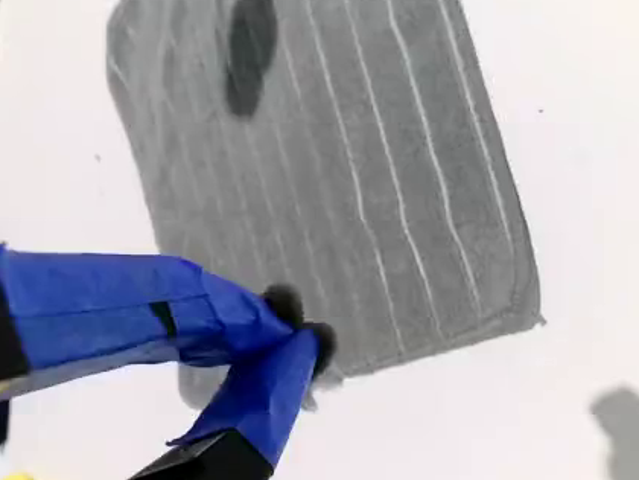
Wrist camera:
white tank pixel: Not in this picture
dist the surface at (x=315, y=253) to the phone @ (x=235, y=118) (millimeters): Phone not visible
